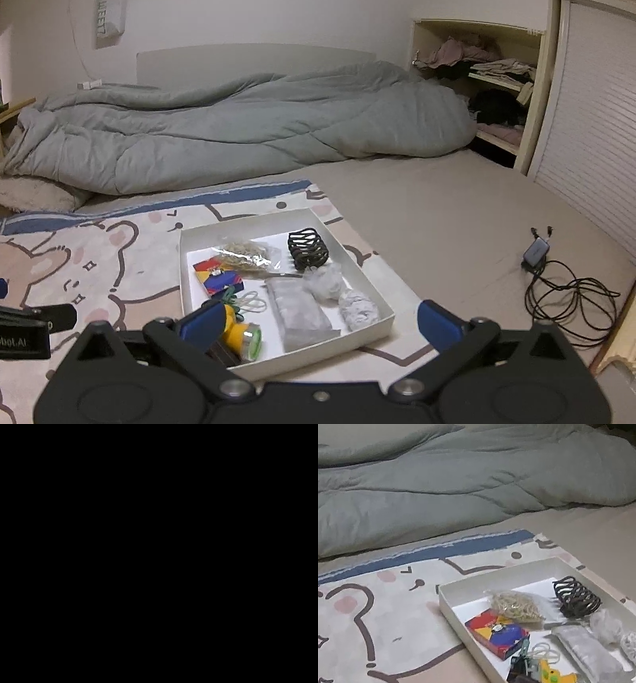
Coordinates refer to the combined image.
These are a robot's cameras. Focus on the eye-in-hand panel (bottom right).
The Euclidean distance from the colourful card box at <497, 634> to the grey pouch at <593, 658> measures 15.1 centimetres.
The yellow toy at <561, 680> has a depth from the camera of 32.9 centimetres.
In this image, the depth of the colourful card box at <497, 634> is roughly 44.2 centimetres.
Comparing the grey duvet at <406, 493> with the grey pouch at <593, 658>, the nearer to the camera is the grey pouch.
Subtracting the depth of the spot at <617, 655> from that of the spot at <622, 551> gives 35.8 centimetres.
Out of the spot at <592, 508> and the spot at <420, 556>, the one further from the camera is the spot at <592, 508>.
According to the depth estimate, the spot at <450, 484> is 84.9 centimetres from the camera.
